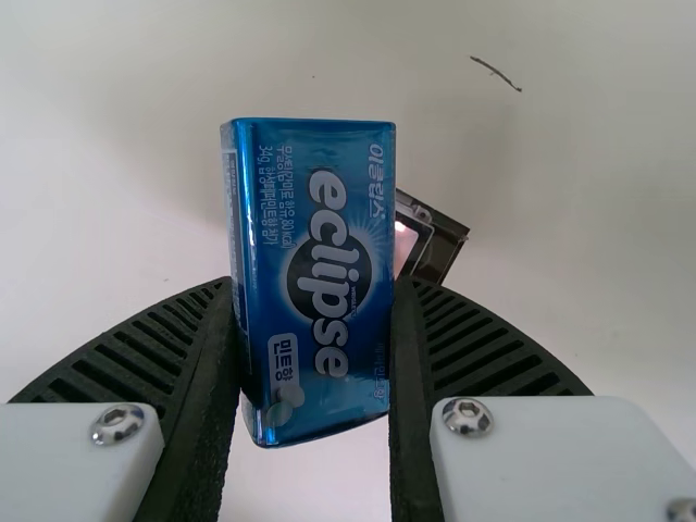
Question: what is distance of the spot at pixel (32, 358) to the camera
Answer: Approx. 18.6 cm

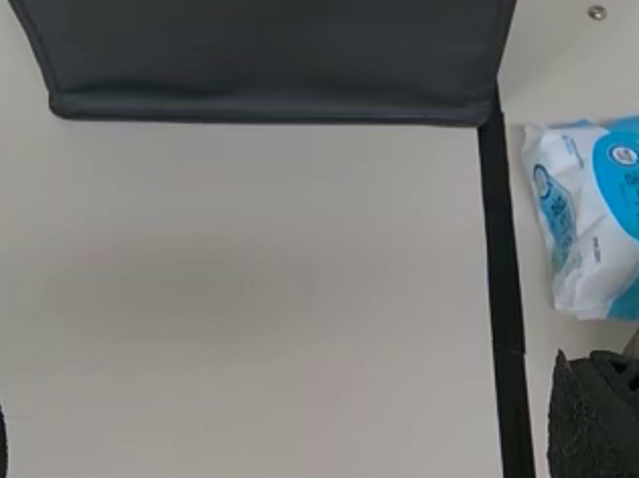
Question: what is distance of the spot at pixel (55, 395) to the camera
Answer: Approx. 44.9 cm

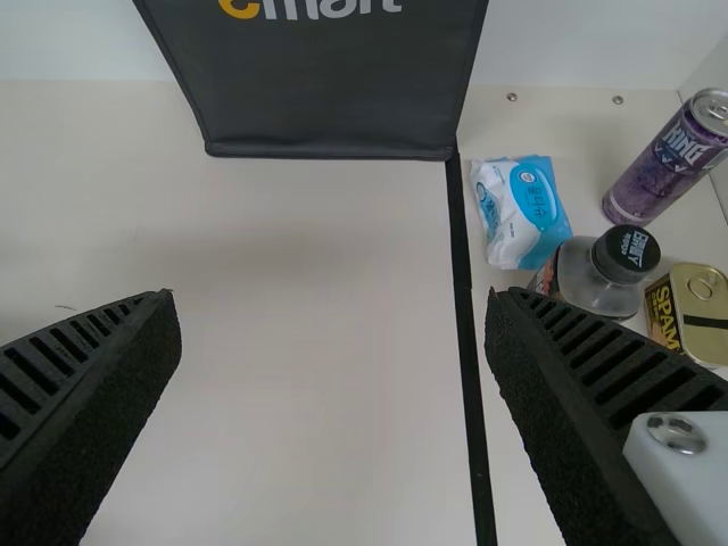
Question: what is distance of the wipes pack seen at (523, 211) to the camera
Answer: Approx. 45.2 cm

